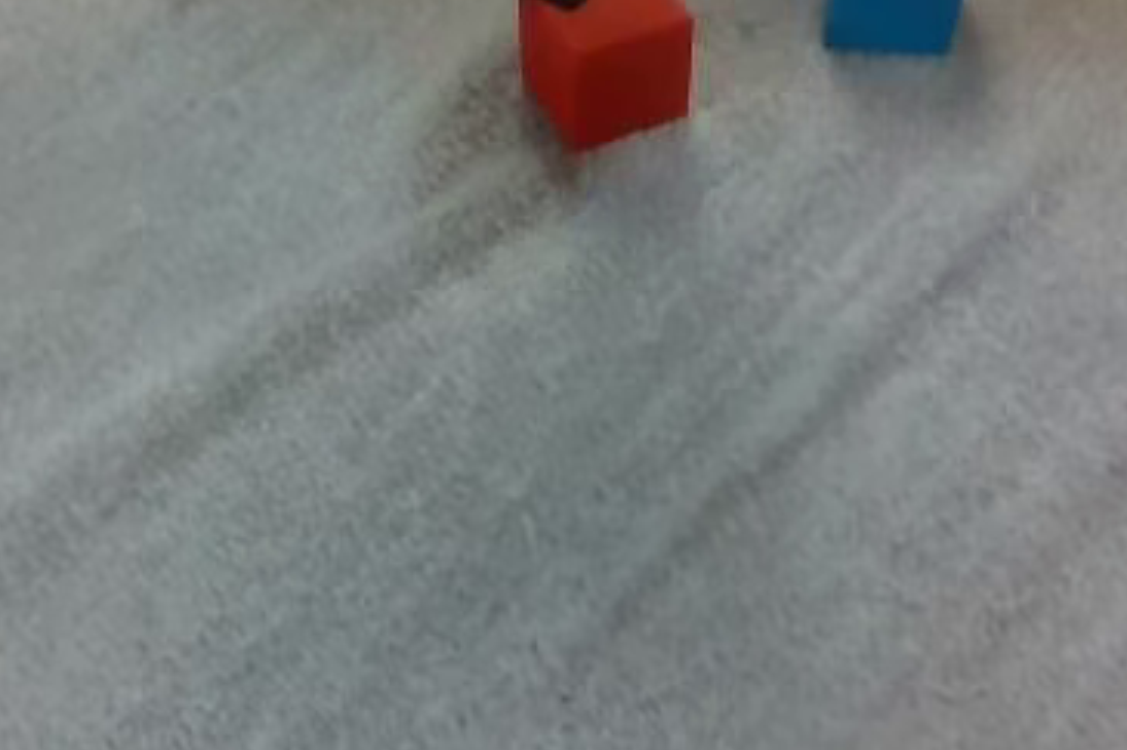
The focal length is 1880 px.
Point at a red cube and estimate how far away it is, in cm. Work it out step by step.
Position in the image: (609, 66)
Edges: (530, 89), (691, 18)
Apparent span = sqrt((691 - 530)^2 + (89 - 18)^2) = 176 px
Physical span ≈ 5.2 cm
Distance from the camera = focal length * physical span / apparent span = 1880 * 5.2 / 176 = 55.5 cm
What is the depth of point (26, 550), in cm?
45.5
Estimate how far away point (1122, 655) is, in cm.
43.8
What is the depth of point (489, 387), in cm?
49.0
